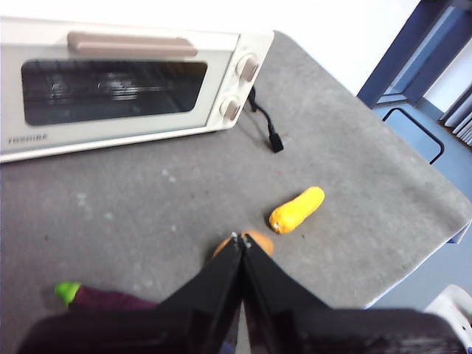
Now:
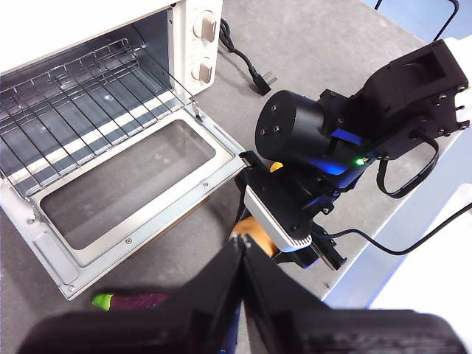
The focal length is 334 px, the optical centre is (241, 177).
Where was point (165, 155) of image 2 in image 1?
[172, 174]
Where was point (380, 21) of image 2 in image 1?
[384, 128]
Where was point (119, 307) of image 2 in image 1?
[84, 301]
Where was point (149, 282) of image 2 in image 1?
[121, 288]
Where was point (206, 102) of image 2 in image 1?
[221, 142]
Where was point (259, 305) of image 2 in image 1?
on the gripper
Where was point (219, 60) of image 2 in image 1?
[241, 114]
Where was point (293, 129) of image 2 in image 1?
moved
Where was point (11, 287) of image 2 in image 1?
out of view
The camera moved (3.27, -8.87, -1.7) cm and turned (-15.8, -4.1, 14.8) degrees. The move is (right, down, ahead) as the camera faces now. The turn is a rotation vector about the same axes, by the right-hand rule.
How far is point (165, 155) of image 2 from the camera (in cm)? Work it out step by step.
Match in image 1: (172, 174)
Lens distortion: small
Corrected for the turn = (172, 174) rotated by (15.8, 4.1, -14.8) degrees = (184, 96)
Parallax in y = 96 - 155 = -59 px
Pixels from centre = 96 - 177 = -81 px
Depth = (focal length × move down - pixels from centre × move ahead) / parallax = (334 × (-8.87) - (-81) × (-1.7)) / (-59) = (-2962.58 - 137.7) / (-59) = -3100.28 / (-59) = 52.5 cm
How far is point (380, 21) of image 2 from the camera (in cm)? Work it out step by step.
Match in image 1: (384, 128)
Lens distortion: small
Corrected for the turn = (384, 128) rotated by (15.8, 4.1, -14.8) degrees = (397, -20)
Parallax in y = -20 - 21 = -41 px
Pixels from centre = -20 - 177 = -197 px
Depth = (focal length × move down - pixels from centre × move ahead) / parallax = (334 × (-8.87) - (-197) × (-1.7)) / (-41) = (-2962.58 - 334.9) / (-41) = -3297.48 / (-41) = 80.4 cm
